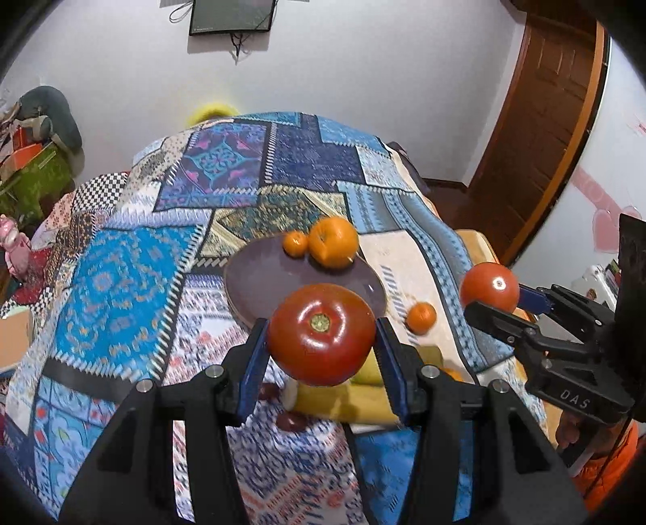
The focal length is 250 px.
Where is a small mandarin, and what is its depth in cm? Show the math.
Location: (295, 244)
Endpoints: (294, 229), (294, 258)
Span in the image = 258 - 229 = 29 px
Actual span: about 3.8 cm
Distance = focal length * actual span / span in the image = 250 * 3.8 / 29 = 32.8 cm
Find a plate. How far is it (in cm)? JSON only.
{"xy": [259, 279], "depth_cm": 28.8}
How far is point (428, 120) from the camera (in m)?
1.474
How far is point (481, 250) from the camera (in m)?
0.365
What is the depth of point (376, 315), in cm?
27.1
